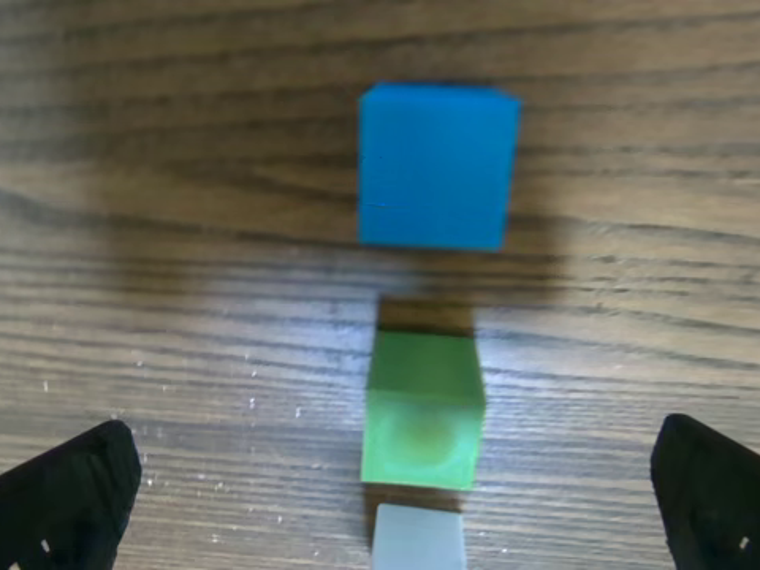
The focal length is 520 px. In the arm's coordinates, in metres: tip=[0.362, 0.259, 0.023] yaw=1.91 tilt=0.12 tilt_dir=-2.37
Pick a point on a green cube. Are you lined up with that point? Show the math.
Green cube: pixel (423, 414)
Spot straight below the gripper: (388, 410)
Offset right in the image ~ 0.008 m
Offset up in the image ~ 0.000 m
Image right, in the arm's axes = (cos(yaw), sin(yaw)) = (cos(1.91), sin(1.91)) = (-0.333, 0.943)
Image up, in the arm's axes = (-sin(yaw), cos(yaw)) = (-0.943, -0.333)
Move = offset right * image right + offset up * image up = 0.008 * (-0.333, 0.943) + 0.000 * (-0.943, -0.333) = (-0.003, 0.008) m
Target = tip + move = (0.362, 0.259) + (-0.003, 0.008) = (0.359, 0.267) m
Distance to move = sqrt((-0.003)**2 + 0.008**2) = 0.009 m
Lined up (within 0.02 m)? 0.009 < 0.02, so yes
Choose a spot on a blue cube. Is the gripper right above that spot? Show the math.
Blue cube: pixel (439, 167)
Spot straight below the gripper: (388, 410)
Offset right in the image ~ 0.008 m
Offset up in the image ~ 0.052 m
Image right, in the arm's axes = (cos(yaw), sin(yaw)) = (cos(1.91), sin(1.91)) = (-0.333, 0.943)
Image up, in the arm's axes = (-sin(yaw), cos(yaw)) = (-0.943, -0.333)
Move = offset right * image right + offset up * image up = 0.008 * (-0.333, 0.943) + 0.052 * (-0.943, -0.333) = (-0.052, -0.010) m
Target = tip + move = (0.362, 0.259) + (-0.052, -0.010) = (0.310, 0.249) m
Distance to move = sqrt((-0.052)**2 + (-0.010)**2) = 0.053 m
Lined up (within 0.02 m)? 0.053 >= 0.02, so no
